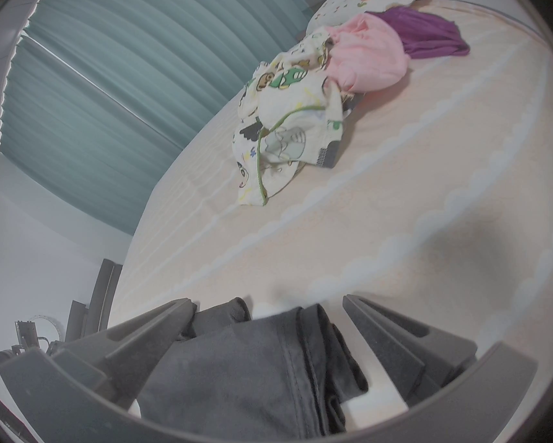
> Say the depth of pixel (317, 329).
3.7 inches
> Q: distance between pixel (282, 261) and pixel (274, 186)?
3.4 inches
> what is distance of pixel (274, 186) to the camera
7.4 inches
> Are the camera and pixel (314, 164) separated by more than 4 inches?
yes
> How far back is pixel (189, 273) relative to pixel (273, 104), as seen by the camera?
3.0 inches
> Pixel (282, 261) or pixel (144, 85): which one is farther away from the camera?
pixel (144, 85)
